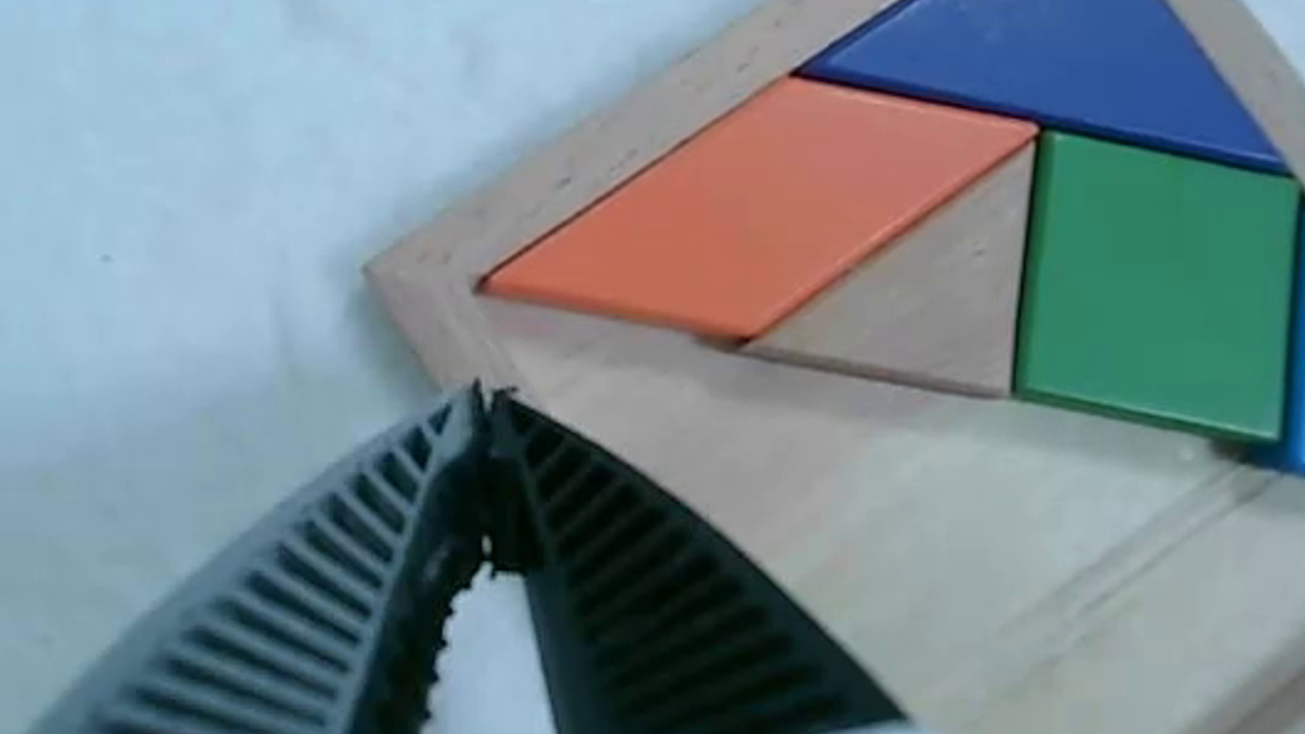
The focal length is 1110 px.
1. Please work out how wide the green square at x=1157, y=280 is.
roughly 34 millimetres
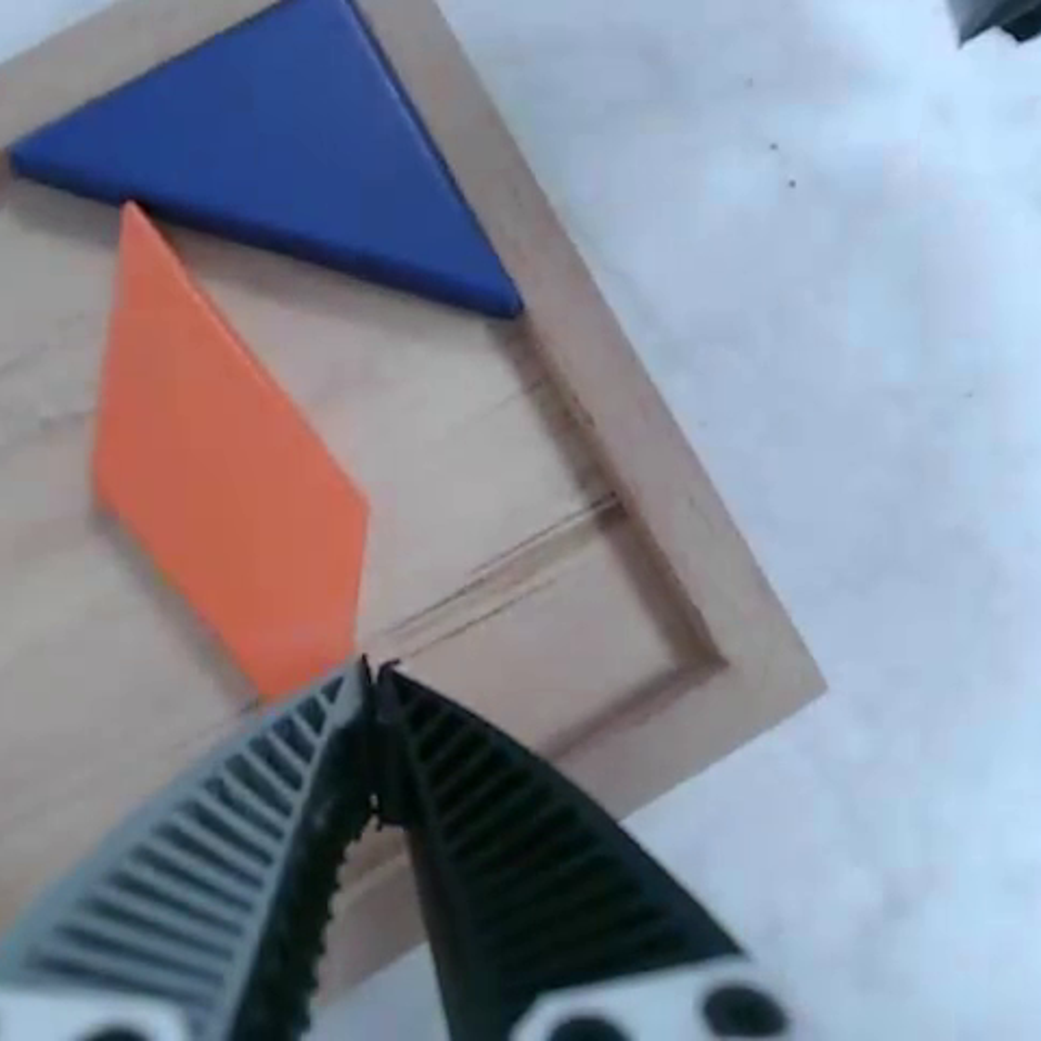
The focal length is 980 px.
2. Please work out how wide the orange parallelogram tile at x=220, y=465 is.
roughly 27 millimetres
